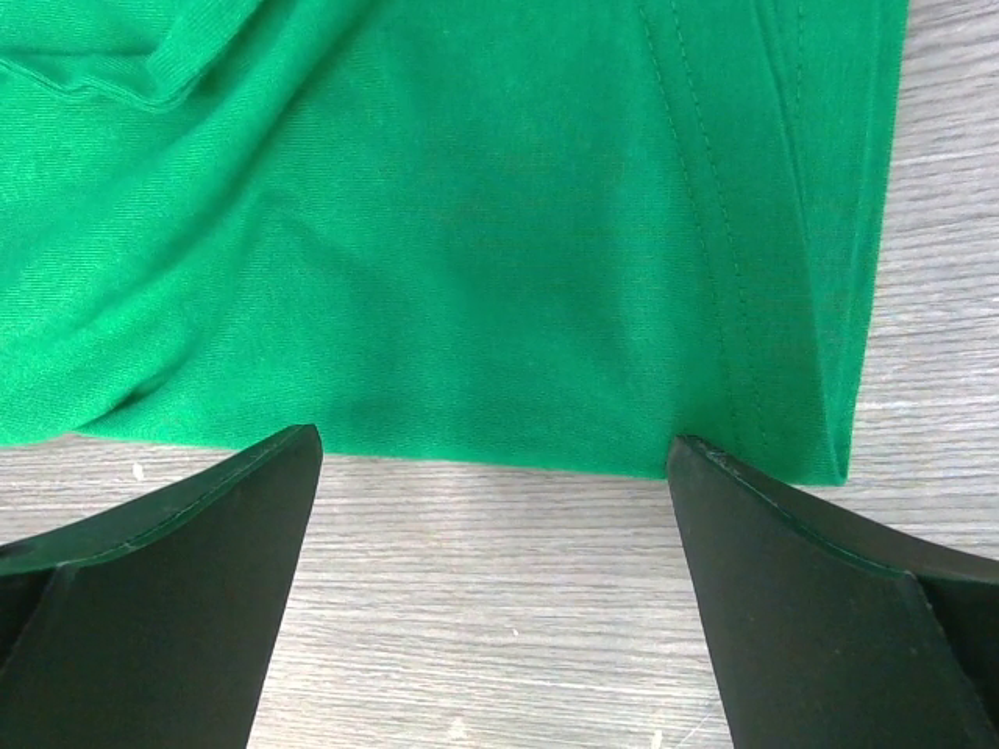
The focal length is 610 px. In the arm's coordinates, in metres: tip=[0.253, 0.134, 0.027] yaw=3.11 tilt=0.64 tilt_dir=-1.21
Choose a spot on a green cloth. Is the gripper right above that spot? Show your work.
Green cloth: pixel (522, 233)
Going straight down, the gripper lands at: (502, 431)
Gap right in the image: about 0.004 m
Gap up in the image: about 0.050 m
Image right, in the arm's axes = (cos(yaw), sin(yaw)) = (cos(3.11), sin(3.11)) = (-1.000, 0.032)
Image up, in the arm's axes = (-sin(yaw), cos(yaw)) = (-0.032, -1.000)
Move = gap right * image right + gap up * image up = 0.004 * (-1.000, 0.032) + 0.050 * (-0.032, -1.000) = (-0.006, -0.050) m
Target = tip + move = (0.253, 0.134) + (-0.006, -0.050) = (0.247, 0.084) m
Length of the move = sqrt((-0.006)^2 + (-0.050)^2) = 0.050 m
Lined up (within 0.02 m)? 0.050 >= 0.02, so no
